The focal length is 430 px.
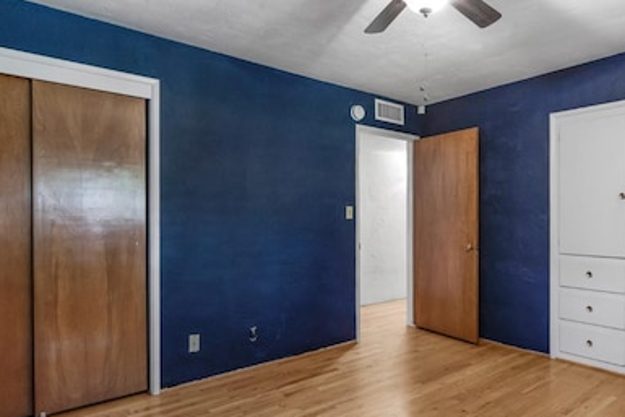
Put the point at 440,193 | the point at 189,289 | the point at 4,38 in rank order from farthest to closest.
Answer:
the point at 440,193, the point at 189,289, the point at 4,38

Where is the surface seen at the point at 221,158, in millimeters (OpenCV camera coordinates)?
(-675, -380, 3332)

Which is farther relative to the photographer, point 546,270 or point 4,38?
point 546,270

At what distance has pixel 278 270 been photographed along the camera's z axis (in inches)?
142

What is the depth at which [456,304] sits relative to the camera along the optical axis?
160 inches

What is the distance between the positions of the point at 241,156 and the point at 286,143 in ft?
1.48

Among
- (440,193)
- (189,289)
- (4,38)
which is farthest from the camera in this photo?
(440,193)

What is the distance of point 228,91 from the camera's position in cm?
337

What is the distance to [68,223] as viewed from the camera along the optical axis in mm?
2763

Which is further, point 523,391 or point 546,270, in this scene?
point 546,270

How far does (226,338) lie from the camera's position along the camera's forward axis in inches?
130

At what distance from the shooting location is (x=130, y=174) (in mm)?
2977

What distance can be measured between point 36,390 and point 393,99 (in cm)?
377

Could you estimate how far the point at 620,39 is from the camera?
9.34 ft

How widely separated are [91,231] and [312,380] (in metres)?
1.82

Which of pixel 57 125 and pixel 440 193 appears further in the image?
pixel 440 193

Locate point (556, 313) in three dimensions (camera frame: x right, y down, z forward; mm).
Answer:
(2086, 902, 3469)

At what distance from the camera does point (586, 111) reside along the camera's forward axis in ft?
10.8

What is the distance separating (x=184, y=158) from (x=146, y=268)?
0.81 meters

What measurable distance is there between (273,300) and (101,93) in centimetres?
195

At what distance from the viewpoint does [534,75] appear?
3620 millimetres

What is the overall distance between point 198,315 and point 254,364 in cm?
64

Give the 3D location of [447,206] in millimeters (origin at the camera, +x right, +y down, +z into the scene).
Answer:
(1373, -13, 4207)
